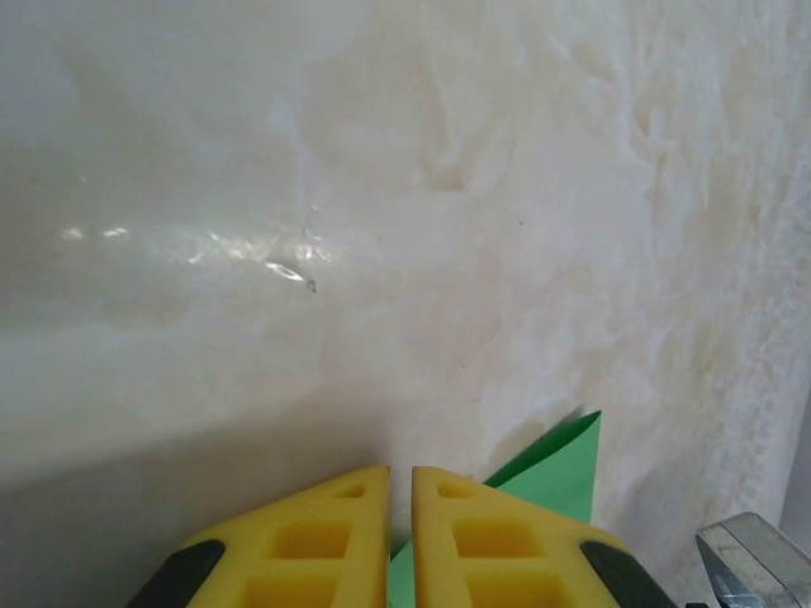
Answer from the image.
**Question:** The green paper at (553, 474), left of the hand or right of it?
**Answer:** right

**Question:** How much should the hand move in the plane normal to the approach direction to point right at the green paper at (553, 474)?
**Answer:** right 1.7 inches, down 1.2 inches

